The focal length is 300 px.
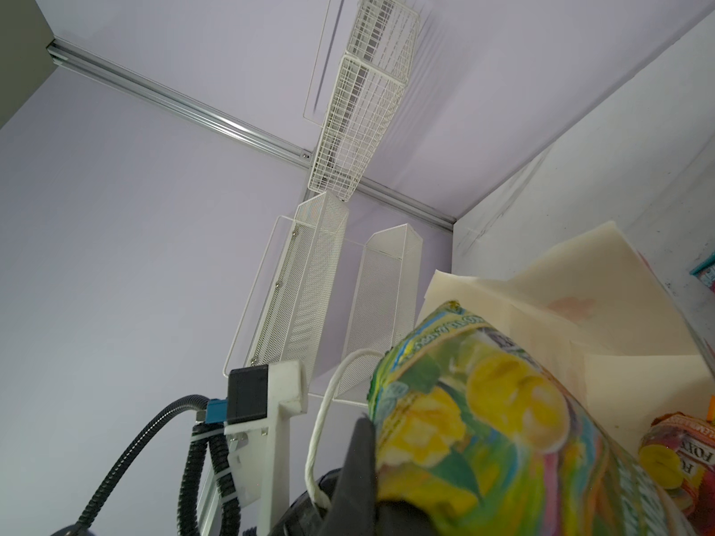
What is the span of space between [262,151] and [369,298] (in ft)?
1.358

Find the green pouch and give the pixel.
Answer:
(484, 418)

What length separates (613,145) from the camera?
0.415m

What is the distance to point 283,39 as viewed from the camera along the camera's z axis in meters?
0.517

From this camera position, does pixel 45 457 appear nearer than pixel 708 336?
No

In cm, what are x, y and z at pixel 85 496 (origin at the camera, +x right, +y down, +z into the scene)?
(-38.2, 30.1, 45.5)

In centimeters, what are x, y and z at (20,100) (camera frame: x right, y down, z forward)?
(-62.6, -29.3, 58.5)

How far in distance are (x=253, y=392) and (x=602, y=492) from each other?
0.176 meters

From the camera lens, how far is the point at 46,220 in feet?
1.791

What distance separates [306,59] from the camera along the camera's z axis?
53.6 cm

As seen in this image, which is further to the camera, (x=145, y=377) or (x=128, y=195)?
(x=128, y=195)

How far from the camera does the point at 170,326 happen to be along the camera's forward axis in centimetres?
55.2

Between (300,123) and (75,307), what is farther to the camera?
(300,123)

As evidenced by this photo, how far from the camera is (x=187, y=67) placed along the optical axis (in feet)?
2.005

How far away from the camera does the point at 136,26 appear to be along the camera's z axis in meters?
0.562

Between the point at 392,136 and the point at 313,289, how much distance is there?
0.368 meters

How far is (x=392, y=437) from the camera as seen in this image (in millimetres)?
77

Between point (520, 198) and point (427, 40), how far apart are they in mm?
318
